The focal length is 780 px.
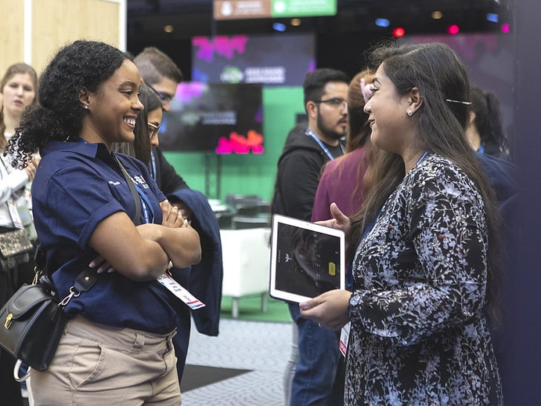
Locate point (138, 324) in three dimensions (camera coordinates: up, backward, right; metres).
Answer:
(-0.32, -2.02, -0.34)

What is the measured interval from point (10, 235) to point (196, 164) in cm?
1161

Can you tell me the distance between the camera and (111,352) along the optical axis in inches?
78.4

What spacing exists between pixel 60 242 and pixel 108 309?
0.21 m

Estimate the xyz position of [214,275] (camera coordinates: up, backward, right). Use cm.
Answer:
(-26, -280, -20)

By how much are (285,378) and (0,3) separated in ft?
10.9

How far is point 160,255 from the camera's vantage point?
2.03 m

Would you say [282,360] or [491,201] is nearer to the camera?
[491,201]

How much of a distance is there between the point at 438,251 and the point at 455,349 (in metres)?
0.25

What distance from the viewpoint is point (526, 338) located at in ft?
3.72

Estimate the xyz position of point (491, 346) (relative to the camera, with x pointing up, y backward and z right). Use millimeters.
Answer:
(-342, -1848, 526)

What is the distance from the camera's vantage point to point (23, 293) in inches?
82.2

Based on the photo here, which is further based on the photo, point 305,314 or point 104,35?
point 104,35

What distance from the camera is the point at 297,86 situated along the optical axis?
14.5 metres

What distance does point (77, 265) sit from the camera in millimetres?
2029

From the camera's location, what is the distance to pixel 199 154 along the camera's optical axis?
15.3 metres

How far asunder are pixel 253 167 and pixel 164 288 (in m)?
12.8

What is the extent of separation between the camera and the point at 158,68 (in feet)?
12.0

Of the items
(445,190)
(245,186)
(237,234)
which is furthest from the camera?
(245,186)

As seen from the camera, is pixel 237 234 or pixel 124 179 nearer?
pixel 124 179

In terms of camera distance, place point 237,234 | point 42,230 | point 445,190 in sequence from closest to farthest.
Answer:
point 445,190
point 42,230
point 237,234

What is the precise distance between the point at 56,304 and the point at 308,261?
662 millimetres

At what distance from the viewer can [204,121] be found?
48.3ft
